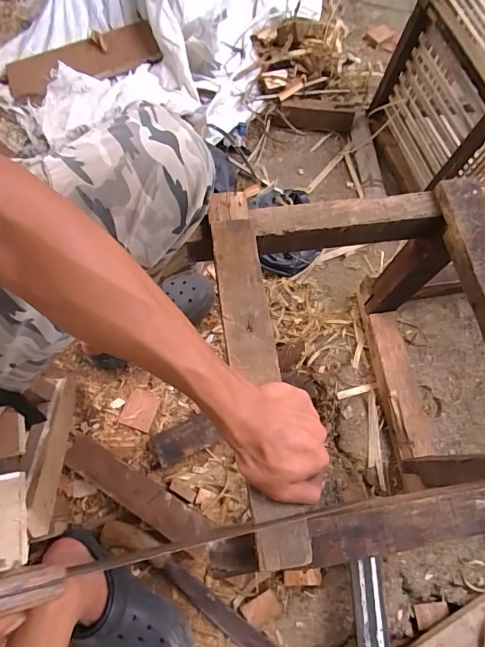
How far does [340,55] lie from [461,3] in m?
0.29

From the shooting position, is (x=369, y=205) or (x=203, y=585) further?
(x=203, y=585)

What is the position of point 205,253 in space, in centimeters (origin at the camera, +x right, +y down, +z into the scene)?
(-4.9, -9.1, 53.1)

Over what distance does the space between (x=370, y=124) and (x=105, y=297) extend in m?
0.96

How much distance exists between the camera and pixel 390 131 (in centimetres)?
99.3

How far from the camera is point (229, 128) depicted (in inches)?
40.47

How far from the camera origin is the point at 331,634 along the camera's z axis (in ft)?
2.13

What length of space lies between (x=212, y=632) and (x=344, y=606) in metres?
0.22

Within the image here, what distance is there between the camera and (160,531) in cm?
65.6

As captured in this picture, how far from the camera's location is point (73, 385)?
2.606 ft

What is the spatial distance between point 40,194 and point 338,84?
1.04 m

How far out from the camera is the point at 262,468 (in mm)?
364

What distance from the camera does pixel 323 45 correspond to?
40.77 inches

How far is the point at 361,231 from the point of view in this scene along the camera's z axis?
0.54 metres

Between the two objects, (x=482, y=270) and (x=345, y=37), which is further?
(x=345, y=37)

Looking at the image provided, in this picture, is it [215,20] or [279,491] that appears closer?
[279,491]

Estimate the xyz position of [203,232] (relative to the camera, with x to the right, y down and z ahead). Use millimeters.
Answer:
(-48, -112, 500)

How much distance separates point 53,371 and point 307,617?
2.064ft

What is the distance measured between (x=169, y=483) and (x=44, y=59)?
1.01 metres

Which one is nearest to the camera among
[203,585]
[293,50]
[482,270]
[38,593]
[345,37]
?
[38,593]

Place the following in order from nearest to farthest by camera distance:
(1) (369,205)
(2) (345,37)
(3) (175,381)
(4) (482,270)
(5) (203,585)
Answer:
(3) (175,381) < (4) (482,270) < (1) (369,205) < (5) (203,585) < (2) (345,37)

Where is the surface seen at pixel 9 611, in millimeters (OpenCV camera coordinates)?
(-135, 167, 236)

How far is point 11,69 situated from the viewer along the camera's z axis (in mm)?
1000
